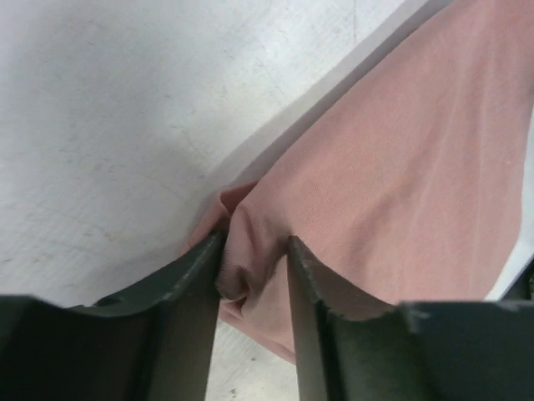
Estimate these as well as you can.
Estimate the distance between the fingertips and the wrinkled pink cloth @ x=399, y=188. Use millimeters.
95mm
